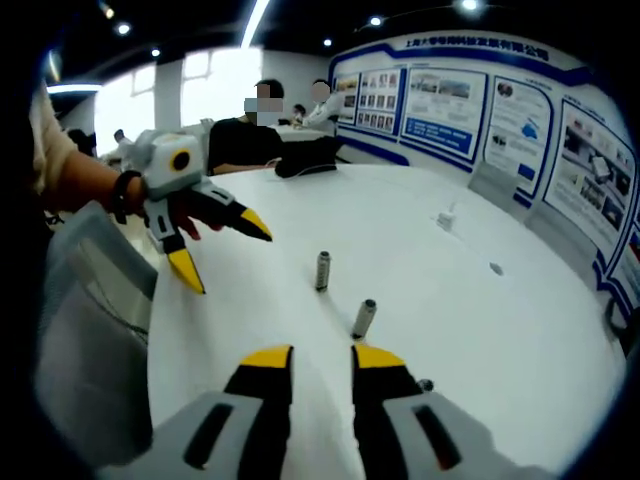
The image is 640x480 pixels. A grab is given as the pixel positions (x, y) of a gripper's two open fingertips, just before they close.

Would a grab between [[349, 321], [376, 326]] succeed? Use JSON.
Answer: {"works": true}

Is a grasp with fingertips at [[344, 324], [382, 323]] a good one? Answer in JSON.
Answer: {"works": true}

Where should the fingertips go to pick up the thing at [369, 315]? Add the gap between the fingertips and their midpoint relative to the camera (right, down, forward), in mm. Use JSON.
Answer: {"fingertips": [[345, 320], [380, 321]], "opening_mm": 36, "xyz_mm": [40, 75, 201]}

